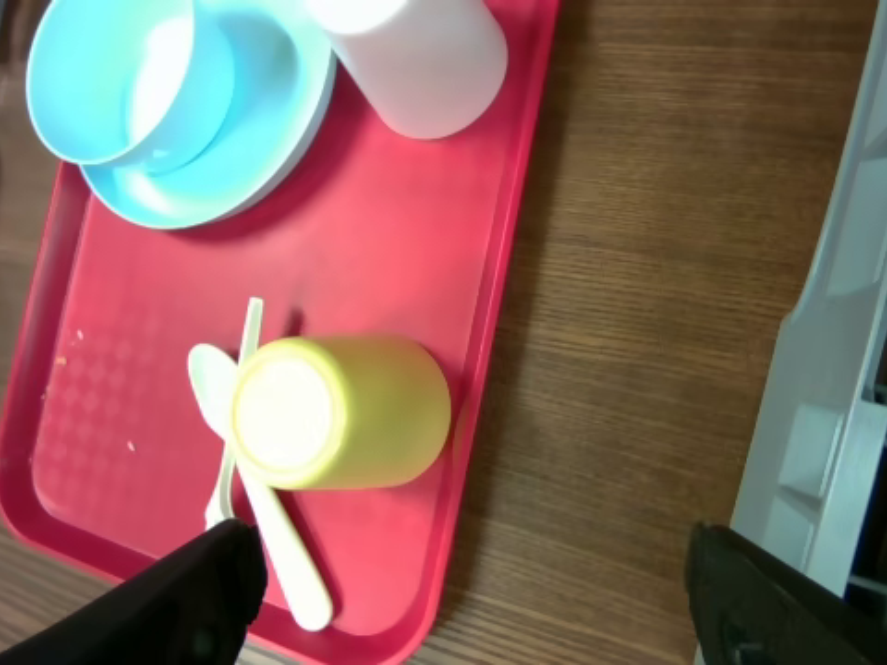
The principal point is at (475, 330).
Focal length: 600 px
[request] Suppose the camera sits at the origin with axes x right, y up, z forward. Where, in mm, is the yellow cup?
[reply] (-47, -26, 214)
